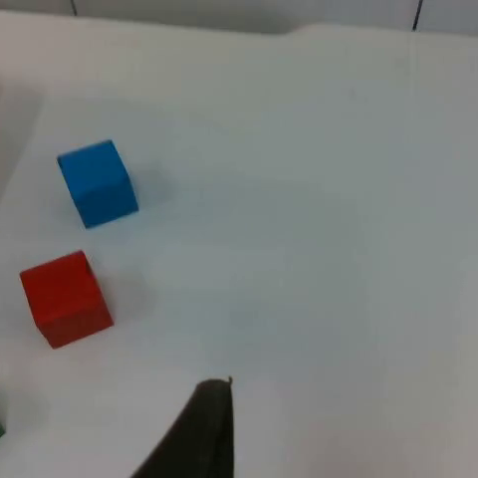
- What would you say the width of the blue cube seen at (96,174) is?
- 0.049 meters.
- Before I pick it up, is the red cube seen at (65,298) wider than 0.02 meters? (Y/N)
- Y.
